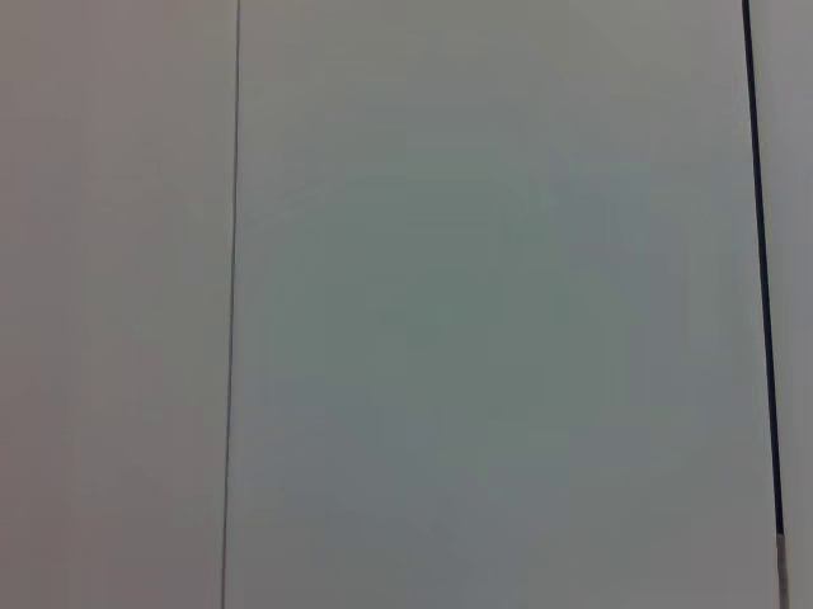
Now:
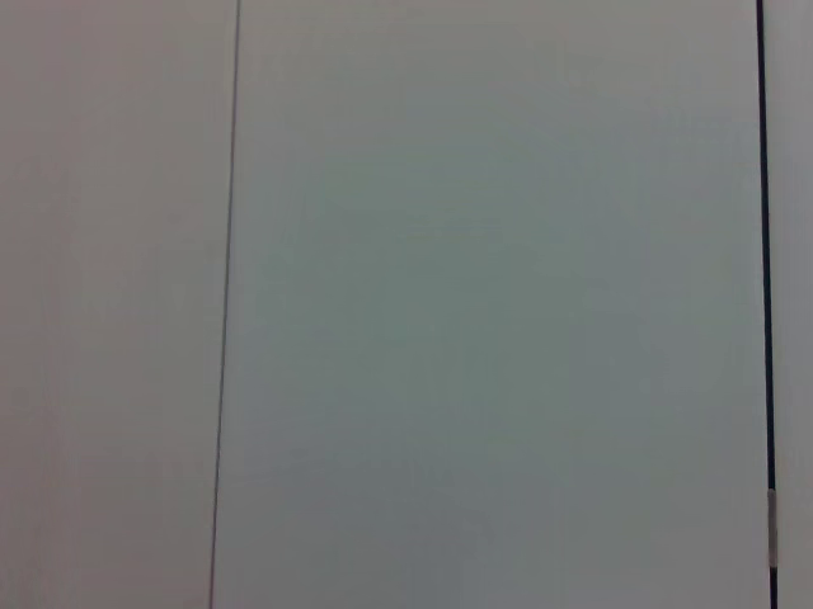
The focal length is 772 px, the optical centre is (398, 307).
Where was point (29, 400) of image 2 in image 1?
[37, 453]
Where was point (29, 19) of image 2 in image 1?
[34, 78]
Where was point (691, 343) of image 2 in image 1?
[694, 388]
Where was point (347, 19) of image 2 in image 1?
[344, 74]
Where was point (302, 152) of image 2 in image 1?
[304, 204]
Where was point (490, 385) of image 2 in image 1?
[495, 432]
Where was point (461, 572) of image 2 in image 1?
out of view
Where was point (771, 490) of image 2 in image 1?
[780, 535]
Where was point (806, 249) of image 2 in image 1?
[804, 294]
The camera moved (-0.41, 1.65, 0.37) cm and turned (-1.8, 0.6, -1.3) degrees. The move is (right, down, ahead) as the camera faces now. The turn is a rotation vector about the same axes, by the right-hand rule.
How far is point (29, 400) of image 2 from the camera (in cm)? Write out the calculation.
In image 1: (37, 453)
Lens distortion: small
With the camera's turn undone = (37, 453) rotated by (1.8, -0.6, 1.3) degrees = (26, 420)
Shift in y = 420 - 400 = 20 px
Pixels from centre = 420 - 307 = 113 px
Depth = (focal length × move down - pixels from centre × move ahead) / shift = (772 × 1.65 - 113 × 0.37) / 20 = (1273.8 - 41.81) / 20 = 1231.99 / 20 = 61.6 cm
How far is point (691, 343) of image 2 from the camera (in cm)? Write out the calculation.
In image 1: (694, 388)
Lens distortion: small
With the camera's turn undone = (694, 388) rotated by (1.8, -0.6, 1.3) degrees = (682, 370)
Shift in y = 370 - 343 = 27 px
Pixels from centre = 370 - 307 = 63 px
Depth = (focal length × move down - pixels from centre × move ahead) / shift = (772 × 1.65 - 63 × 0.37) / 27 = (1273.8 - 23.31) / 27 = 1250.49 / 27 = 46.3 cm
